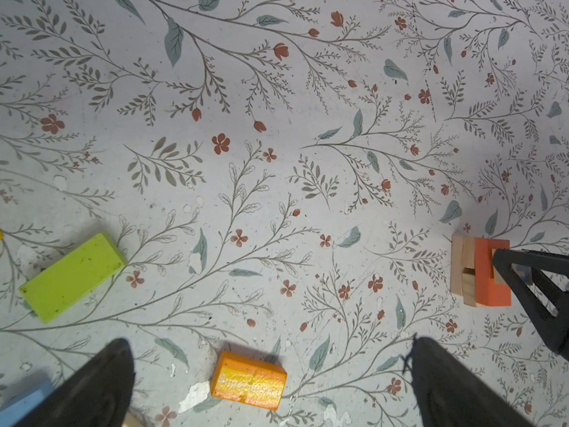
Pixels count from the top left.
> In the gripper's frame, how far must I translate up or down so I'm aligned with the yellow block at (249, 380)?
151 mm down
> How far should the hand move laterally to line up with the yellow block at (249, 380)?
20 mm to the left
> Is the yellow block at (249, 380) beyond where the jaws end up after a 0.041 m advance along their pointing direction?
yes
